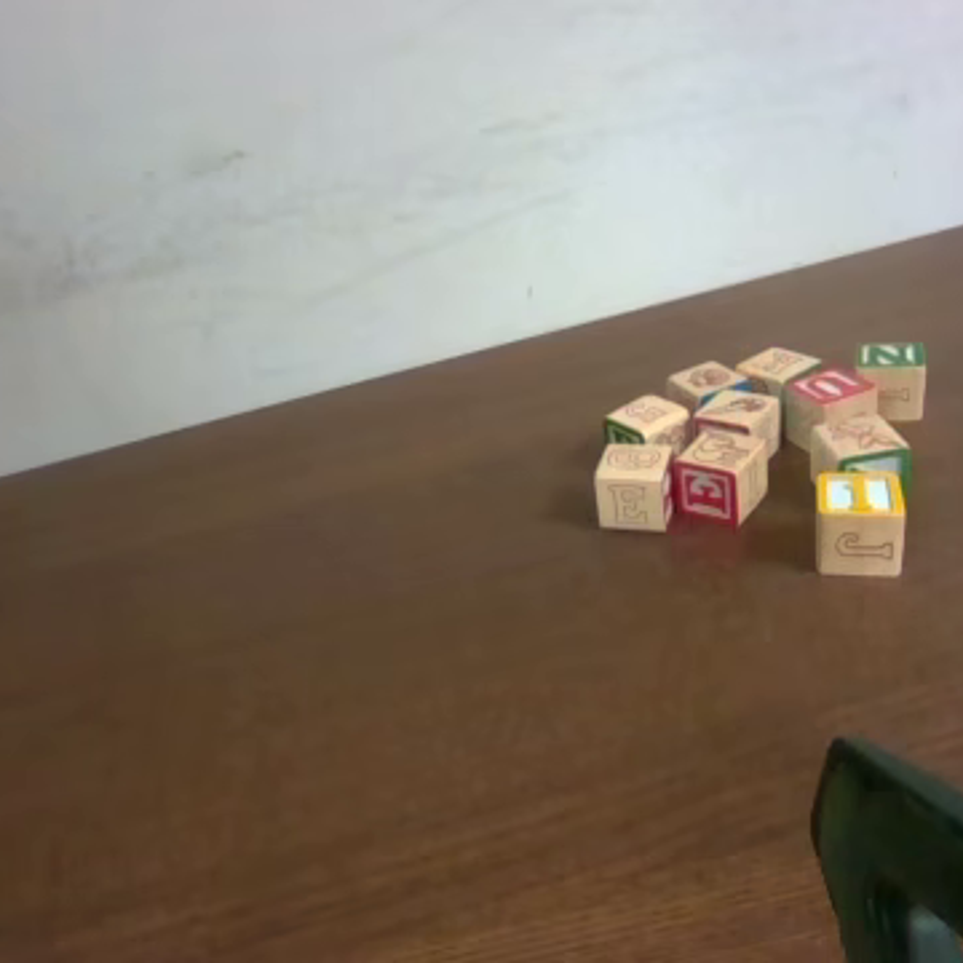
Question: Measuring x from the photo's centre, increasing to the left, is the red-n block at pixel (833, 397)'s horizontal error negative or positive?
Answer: Negative

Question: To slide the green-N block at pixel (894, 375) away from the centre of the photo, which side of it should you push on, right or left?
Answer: Left

